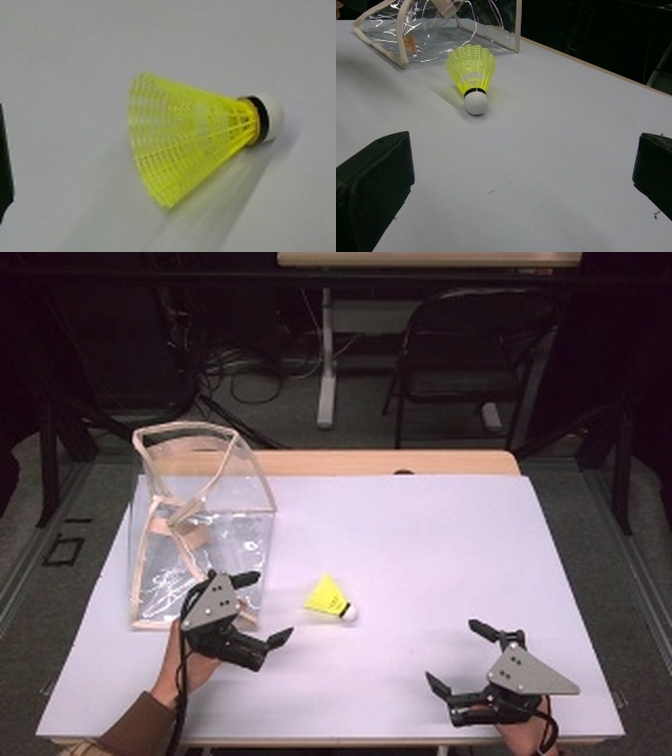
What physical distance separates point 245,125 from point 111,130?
0.086 metres

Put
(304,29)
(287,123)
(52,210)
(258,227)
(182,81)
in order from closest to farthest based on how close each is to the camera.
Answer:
(258,227) → (52,210) → (287,123) → (182,81) → (304,29)

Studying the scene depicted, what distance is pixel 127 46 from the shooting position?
32.2 cm

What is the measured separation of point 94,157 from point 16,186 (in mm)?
45

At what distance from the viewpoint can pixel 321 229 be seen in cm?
19.1

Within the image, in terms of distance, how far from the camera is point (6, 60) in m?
0.328

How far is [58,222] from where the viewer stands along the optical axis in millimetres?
213

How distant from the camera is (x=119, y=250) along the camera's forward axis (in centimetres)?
19.7

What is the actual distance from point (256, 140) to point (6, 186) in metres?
0.156

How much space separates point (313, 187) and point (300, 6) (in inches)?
7.27

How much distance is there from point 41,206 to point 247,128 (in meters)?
0.115

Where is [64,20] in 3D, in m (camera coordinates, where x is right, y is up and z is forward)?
(-0.090, 0.092, 0.363)

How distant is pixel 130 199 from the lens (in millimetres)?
218

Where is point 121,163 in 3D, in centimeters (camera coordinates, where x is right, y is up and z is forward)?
(-2.6, -2.1, 23.7)

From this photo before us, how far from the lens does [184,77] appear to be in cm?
28.7

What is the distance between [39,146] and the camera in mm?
254

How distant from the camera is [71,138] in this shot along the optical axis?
0.256 metres

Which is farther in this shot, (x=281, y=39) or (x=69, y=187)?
(x=281, y=39)

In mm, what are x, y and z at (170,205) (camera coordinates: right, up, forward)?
(2, -40, 209)

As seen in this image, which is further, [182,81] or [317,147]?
[182,81]

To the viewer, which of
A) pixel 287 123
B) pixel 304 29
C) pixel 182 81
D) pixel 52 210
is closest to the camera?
pixel 52 210

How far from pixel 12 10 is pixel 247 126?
0.901 ft

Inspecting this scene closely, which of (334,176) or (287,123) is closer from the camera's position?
(334,176)
